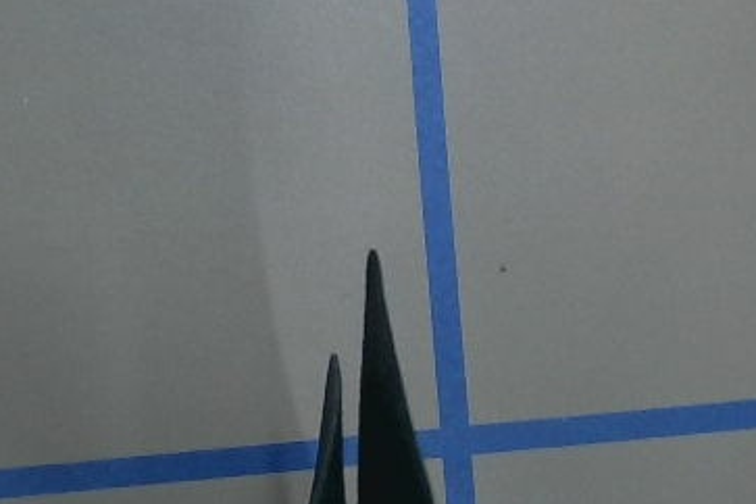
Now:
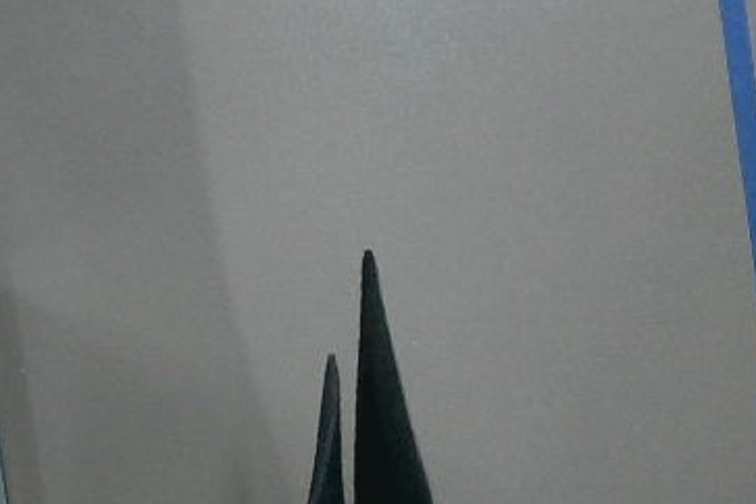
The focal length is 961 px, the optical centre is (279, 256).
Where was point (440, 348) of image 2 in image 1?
[55, 109]
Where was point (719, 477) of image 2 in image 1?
[356, 262]
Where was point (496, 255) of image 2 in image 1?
[122, 9]
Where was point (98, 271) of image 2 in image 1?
out of view
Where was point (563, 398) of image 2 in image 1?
[189, 170]
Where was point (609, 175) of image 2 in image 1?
out of view
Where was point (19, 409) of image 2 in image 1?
out of view
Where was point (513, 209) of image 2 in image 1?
out of view
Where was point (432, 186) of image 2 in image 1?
out of view
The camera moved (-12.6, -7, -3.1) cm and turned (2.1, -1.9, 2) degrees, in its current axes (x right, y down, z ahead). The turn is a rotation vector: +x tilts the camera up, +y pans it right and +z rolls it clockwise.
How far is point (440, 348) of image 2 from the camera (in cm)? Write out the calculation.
Same point in image 1: (55, 109)
Lens distortion: small
Without the rotation = (55, 109) rotated by (-2.1, 1.9, -2) degrees = (85, 153)
Disparity in x = 85 − 440 = -355 px
Pixels from centre = 85 − 279 = -194 px
Depth = (focal length × move right − pixels from centre × move ahead) / disparity = (961 × (-12.6) − (-194) × (-3.1)) / (-355) = (-12108.6 − 601.4) / (-355) = -12710 / (-355) = 35.8 cm
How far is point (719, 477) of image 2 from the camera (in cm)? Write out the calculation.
Same point in image 1: (356, 262)
Lens distortion: small
Without the rotation = (356, 262) rotated by (-2.1, 1.9, -2) degrees = (389, 294)
Disparity in x = 389 − 719 = -330 px
Pixels from centre = 389 − 279 = 110 px
Depth = (focal length × move right − pixels from centre × move ahead) / disparity = (961 × (-12.6) − 110 × (-3.1)) / (-330) = (-12108.6 − (-341)) / (-330) = -11767.6 / (-330) = 35.7 cm
